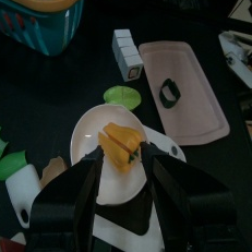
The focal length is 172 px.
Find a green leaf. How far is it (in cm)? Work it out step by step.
Location: (123, 96)
Endpoints: (106, 91), (140, 102)
Span in pixels = sqrt((140 - 106)^2 + (102 - 91)^2) = 36 px
True span ≈ 7.1 cm
Distance from the camera = focal length * true span / span in pixels = 172 * 7.1 / 36 = 33.9 cm
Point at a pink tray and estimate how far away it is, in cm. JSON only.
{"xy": [196, 105], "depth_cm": 39.7}
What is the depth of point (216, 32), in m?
0.54
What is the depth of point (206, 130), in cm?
37.1
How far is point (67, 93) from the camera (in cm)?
36.0
